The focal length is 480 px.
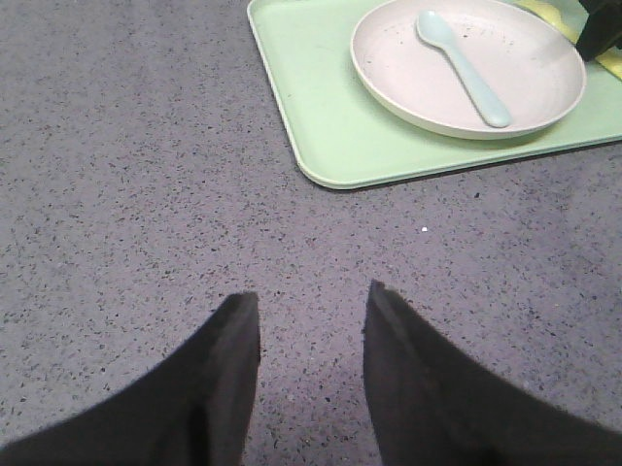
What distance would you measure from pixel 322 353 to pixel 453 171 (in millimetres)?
178

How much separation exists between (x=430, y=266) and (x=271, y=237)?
0.351ft

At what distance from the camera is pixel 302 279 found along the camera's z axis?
30.4 cm

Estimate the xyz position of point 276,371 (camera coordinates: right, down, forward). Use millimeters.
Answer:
(-20, 90, 268)

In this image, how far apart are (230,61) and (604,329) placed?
359mm

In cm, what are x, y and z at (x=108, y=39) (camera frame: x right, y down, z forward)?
(-19.2, -16.2, 45.3)

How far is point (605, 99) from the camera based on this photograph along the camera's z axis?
1.382 feet

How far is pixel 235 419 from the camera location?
0.308 ft

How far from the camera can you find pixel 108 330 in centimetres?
27.9

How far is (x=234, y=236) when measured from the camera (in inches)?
12.67

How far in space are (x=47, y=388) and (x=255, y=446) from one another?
0.383 ft

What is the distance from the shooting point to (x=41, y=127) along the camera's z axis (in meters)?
0.378

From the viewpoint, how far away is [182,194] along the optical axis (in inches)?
13.48

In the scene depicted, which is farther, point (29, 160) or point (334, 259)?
point (29, 160)

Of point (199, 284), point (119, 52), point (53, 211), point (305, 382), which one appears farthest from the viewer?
point (119, 52)

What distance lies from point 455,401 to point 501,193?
1.018ft

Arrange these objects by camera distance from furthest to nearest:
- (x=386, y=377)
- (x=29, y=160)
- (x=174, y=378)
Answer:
(x=29, y=160) > (x=386, y=377) > (x=174, y=378)

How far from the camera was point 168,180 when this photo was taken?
0.350 m

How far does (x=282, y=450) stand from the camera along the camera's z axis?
0.244 meters

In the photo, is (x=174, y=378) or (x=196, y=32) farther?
(x=196, y=32)

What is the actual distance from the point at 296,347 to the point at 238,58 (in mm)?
282

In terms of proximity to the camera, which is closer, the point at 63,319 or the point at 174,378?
the point at 174,378

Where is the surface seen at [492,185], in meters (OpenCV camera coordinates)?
(0.135, -0.019, 0.358)
